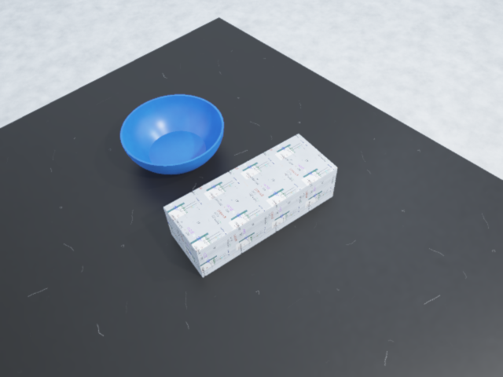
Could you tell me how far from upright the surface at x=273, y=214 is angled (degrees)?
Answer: 0
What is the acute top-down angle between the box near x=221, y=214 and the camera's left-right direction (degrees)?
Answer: 35
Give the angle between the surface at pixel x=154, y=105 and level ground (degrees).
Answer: 78
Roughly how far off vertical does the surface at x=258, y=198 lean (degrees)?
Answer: 90
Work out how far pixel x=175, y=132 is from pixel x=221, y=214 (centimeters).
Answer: 23.5
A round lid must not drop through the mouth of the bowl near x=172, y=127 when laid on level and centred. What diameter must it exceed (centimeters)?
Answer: 14.8
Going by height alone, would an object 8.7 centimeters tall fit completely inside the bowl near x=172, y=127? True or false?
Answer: False
